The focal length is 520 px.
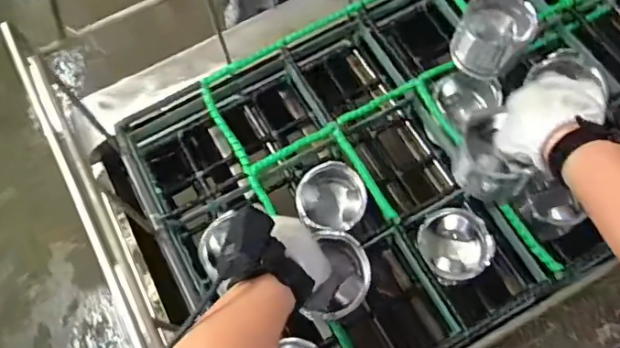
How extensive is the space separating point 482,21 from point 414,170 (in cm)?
24.2

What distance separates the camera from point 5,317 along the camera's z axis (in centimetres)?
135.2

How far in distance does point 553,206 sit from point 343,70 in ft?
1.273

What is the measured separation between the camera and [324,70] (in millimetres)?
869

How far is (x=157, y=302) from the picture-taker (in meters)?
0.751

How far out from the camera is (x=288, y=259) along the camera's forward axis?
1.509 feet

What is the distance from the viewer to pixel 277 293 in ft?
1.442

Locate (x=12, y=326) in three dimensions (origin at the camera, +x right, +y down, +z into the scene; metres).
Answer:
(-0.782, 0.401, 1.358)

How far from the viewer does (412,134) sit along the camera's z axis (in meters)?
0.814

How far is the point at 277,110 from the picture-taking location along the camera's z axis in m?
0.878

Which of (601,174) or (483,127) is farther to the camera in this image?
(483,127)

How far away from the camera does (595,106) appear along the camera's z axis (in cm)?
55.5

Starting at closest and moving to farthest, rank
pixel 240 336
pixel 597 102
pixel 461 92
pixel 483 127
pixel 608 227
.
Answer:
pixel 240 336 < pixel 608 227 < pixel 597 102 < pixel 483 127 < pixel 461 92

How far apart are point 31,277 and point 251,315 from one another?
1423mm

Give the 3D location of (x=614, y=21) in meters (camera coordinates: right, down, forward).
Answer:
(0.520, -0.260, 0.904)

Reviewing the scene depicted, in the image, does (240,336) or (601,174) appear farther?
(601,174)

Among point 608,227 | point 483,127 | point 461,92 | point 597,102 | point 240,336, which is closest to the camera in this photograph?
point 240,336

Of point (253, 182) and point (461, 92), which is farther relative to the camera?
point (461, 92)

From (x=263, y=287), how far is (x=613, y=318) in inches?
19.72

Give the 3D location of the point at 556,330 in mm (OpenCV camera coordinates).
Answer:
(312, 198, 665)

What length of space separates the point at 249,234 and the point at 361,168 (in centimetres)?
28.4

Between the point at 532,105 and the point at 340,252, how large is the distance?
10.58 inches

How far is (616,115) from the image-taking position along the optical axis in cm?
78.8
